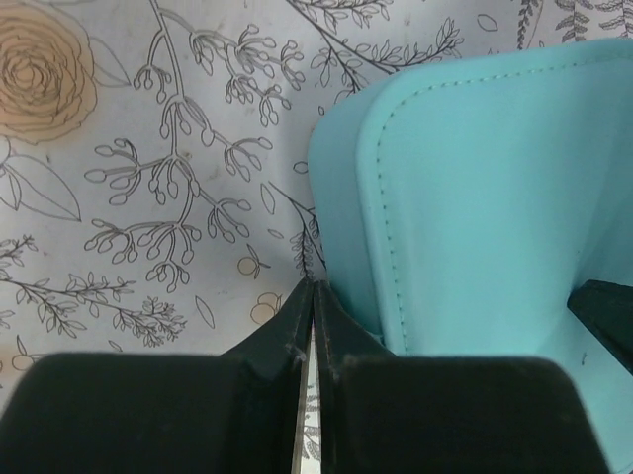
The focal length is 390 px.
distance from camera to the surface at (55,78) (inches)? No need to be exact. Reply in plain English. The distance between the lens and the surface at (55,78) is 4 inches.
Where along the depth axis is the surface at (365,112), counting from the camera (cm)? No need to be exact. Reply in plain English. The surface at (365,112) appears at a camera distance of 9 centimeters.
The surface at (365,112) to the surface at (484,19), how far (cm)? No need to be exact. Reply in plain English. The surface at (365,112) and the surface at (484,19) are 10 centimeters apart.
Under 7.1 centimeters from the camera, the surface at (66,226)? Nope.
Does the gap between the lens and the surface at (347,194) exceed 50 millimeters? Yep.
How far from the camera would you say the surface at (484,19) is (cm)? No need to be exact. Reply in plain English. The surface at (484,19) has a depth from the camera of 15 centimeters.
